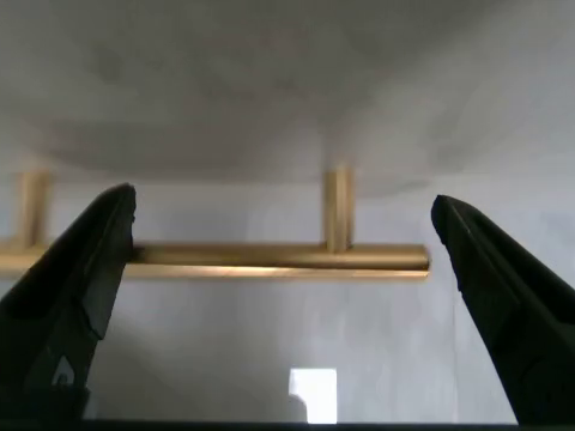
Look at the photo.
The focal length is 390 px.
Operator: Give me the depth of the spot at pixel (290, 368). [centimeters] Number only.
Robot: 55.7
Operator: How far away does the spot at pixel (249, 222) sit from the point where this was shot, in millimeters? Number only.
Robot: 554
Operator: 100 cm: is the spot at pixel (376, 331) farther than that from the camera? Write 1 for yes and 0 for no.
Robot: 0
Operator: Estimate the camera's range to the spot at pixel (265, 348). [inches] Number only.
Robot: 21.8
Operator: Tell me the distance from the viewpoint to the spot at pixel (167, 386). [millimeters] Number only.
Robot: 549
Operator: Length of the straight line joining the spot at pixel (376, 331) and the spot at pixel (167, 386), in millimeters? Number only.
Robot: 308
